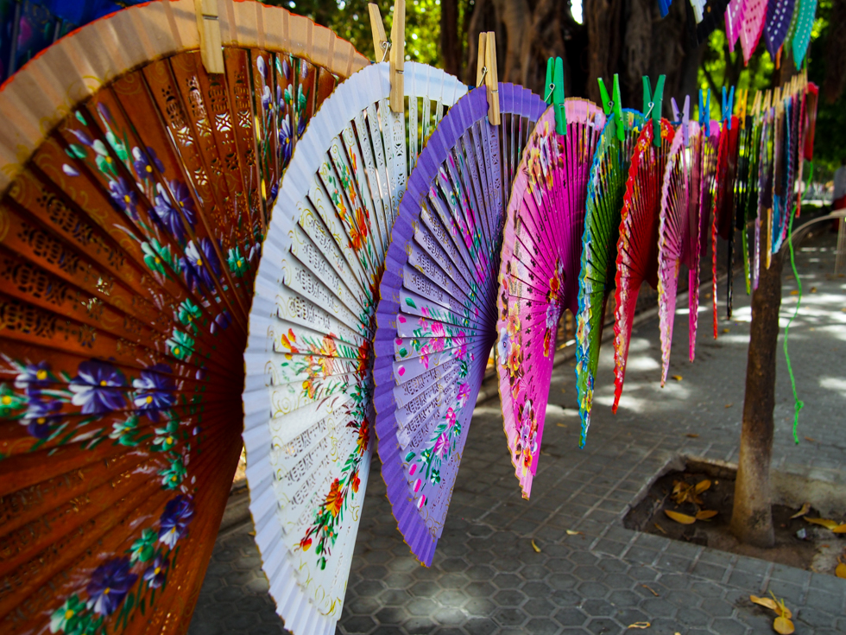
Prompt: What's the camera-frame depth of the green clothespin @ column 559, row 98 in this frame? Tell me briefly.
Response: The depth is 74.6 cm.

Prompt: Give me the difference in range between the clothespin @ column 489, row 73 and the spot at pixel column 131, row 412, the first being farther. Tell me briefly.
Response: 19.4 cm more distance.

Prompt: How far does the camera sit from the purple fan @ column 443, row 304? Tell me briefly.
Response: 64.2 cm.

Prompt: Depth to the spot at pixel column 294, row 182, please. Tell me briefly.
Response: Estimated at 49.1 cm.

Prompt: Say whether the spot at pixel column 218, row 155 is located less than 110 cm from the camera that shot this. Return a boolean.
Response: True

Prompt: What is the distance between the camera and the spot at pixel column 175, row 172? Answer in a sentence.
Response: The spot at pixel column 175, row 172 sits about 47.0 cm away.

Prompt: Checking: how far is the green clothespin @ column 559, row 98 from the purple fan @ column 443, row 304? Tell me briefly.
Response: Around 23.7 cm, point to point.

